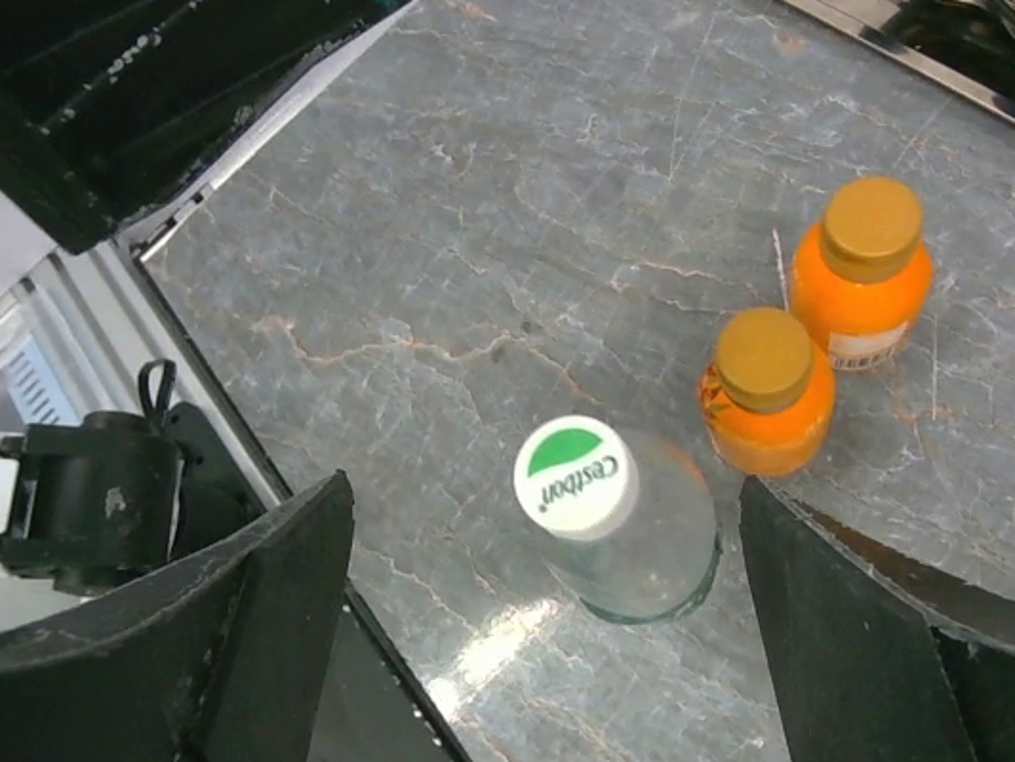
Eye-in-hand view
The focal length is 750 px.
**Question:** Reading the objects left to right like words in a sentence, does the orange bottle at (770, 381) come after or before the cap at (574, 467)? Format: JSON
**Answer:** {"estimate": "after"}

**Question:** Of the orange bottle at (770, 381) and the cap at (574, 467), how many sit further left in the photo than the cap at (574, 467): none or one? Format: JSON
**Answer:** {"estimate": "none"}

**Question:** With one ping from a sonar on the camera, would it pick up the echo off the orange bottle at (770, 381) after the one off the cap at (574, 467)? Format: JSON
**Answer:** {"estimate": "yes"}

